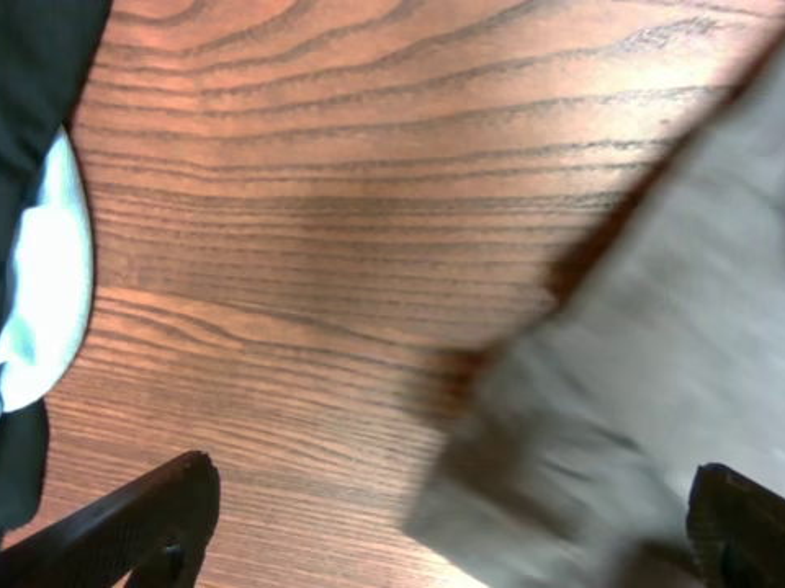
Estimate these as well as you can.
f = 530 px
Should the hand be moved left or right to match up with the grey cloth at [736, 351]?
right
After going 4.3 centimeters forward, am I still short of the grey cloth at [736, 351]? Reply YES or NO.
YES
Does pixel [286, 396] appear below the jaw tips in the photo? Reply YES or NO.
NO
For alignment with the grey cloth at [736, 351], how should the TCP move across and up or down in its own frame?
10.3 centimeters right / 3.1 centimeters down
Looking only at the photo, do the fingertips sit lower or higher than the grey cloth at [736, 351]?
lower
